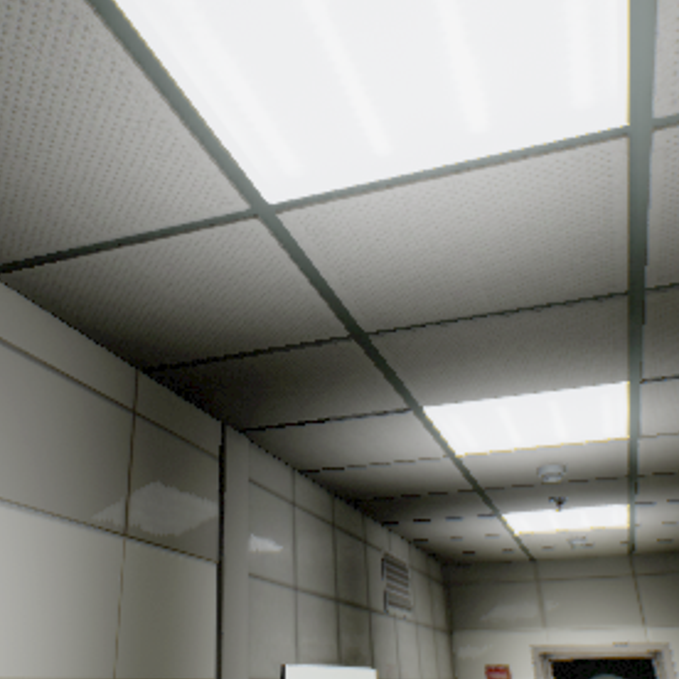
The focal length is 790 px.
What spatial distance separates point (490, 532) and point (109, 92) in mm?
6477

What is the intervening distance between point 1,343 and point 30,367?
168 mm

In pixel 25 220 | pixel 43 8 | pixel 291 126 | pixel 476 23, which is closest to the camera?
pixel 43 8

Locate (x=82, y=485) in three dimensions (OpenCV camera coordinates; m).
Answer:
(-0.96, 0.53, 2.88)

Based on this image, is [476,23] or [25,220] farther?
[25,220]

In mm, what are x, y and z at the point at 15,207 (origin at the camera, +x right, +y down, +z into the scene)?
(-923, -378, 2134)

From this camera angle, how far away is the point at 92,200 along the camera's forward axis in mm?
2122

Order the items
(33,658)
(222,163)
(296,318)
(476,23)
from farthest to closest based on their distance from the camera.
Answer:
(296,318) → (33,658) → (222,163) → (476,23)

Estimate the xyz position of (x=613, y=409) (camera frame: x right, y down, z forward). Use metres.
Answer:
(1.35, 0.32, 4.14)

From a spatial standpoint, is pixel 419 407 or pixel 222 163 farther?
pixel 419 407

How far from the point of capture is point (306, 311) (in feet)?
9.44

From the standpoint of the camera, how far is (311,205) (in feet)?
7.28

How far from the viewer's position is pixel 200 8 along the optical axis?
1506 millimetres

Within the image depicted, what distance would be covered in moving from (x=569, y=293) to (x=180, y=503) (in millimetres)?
1924

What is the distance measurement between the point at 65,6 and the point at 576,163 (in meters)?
1.34

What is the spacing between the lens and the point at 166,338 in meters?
3.05

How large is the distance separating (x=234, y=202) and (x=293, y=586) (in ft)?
10.5

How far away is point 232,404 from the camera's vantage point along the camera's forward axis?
384cm

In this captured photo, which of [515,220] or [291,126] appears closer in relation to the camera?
[291,126]

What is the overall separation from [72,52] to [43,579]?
1.78 m

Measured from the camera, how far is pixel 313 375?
3502 millimetres

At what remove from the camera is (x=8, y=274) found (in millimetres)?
2496

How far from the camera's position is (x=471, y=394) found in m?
3.84
